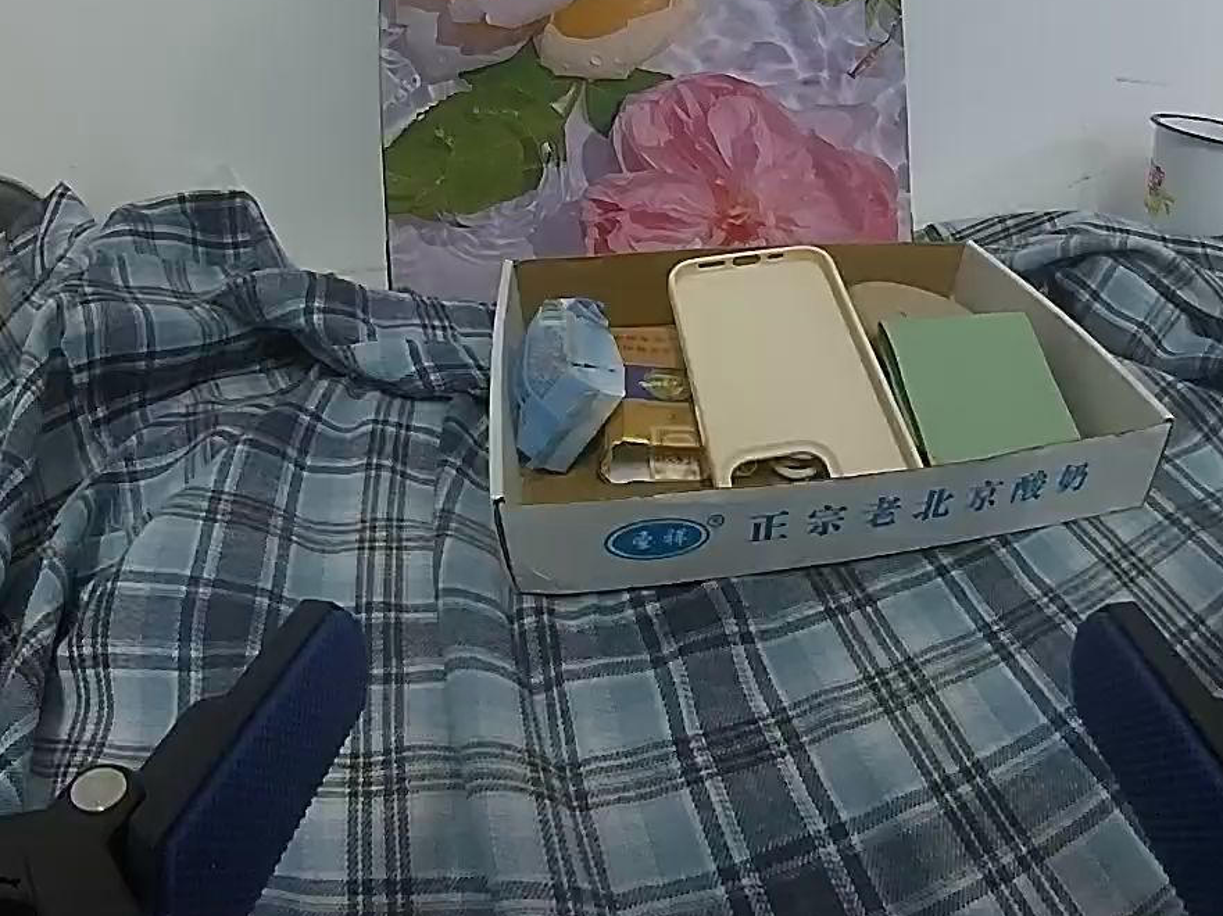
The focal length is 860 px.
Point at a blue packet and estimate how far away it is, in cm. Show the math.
Pixel: (564, 383)
Edges: (511, 385), (625, 385)
Size in the image = 625 − 511 = 114 px
Real size ≈ 4.2 cm
Distance from the camera = focal length × real size ÷ size in the image = 860 × 4.2 ÷ 114 = 31.7 cm
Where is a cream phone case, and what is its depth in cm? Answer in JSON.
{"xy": [786, 362], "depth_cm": 33.2}
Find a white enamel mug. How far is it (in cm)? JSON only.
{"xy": [1216, 175], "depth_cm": 50.0}
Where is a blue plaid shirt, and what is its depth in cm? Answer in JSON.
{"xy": [723, 758], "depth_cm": 20.8}
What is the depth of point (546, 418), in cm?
30.1
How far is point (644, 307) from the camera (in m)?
0.409
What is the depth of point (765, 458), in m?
0.304
